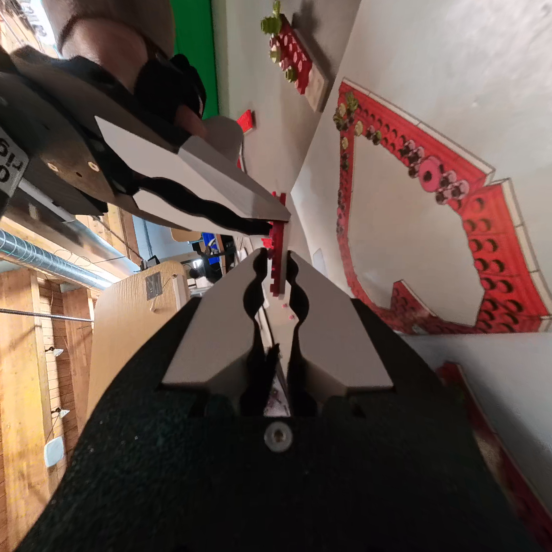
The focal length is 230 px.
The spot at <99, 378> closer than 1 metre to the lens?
yes

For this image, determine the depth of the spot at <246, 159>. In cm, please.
roughly 31.7 centimetres

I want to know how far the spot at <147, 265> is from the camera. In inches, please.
roughly 66.1 inches

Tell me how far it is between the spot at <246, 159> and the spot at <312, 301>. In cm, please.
roughly 28.7 centimetres

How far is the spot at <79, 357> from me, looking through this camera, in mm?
roughly 3835 millimetres

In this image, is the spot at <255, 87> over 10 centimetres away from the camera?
yes

